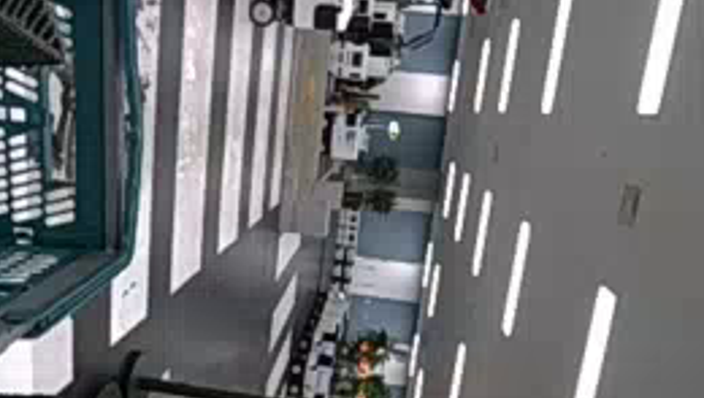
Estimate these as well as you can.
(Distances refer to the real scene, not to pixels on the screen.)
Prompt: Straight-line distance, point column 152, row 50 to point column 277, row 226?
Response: 403.5cm

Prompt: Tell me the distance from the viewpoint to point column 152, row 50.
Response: 258.0cm

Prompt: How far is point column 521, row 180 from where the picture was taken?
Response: 692.6cm

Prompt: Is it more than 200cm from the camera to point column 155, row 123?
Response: yes

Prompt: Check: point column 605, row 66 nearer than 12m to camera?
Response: yes

